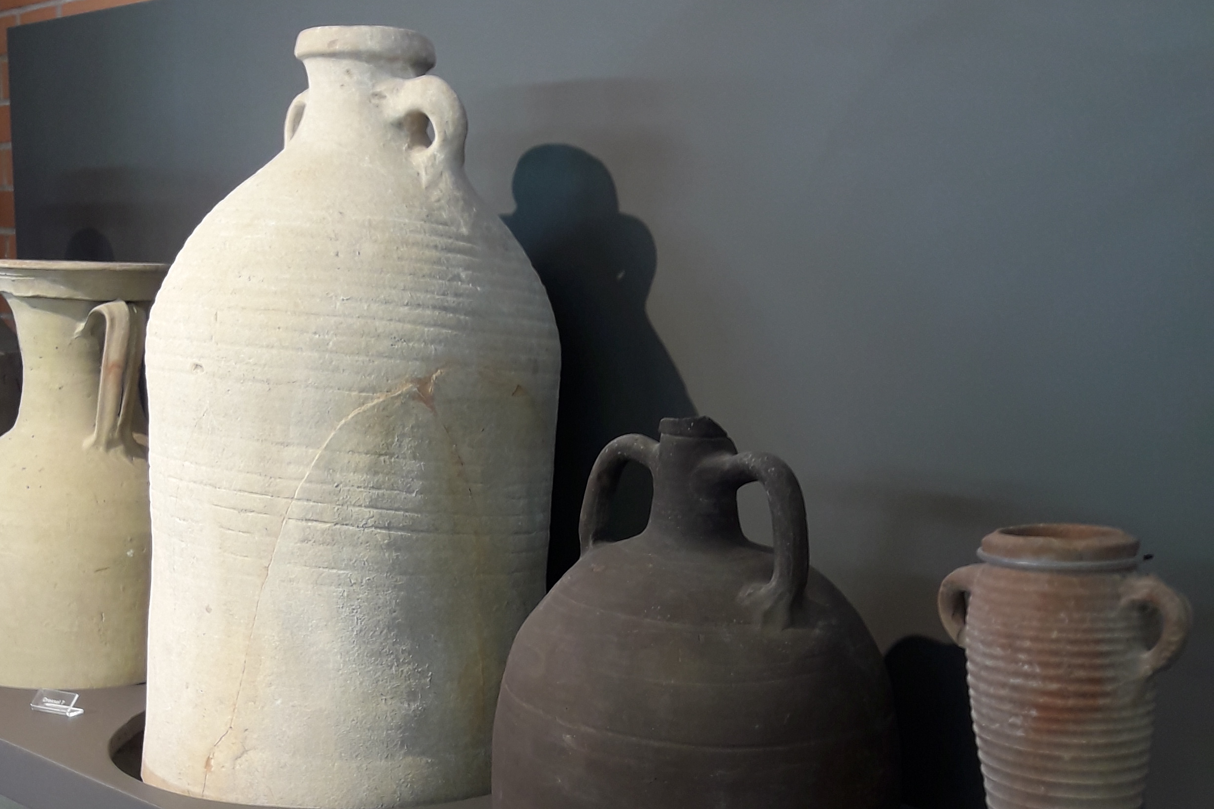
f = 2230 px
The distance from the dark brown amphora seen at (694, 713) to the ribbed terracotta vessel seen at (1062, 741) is 24cm.
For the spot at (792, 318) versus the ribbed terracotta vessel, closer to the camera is the ribbed terracotta vessel.
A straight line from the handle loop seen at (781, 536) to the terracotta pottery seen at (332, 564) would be 37cm long.
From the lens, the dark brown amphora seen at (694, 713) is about 143cm away.
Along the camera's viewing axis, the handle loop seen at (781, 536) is 146cm out.
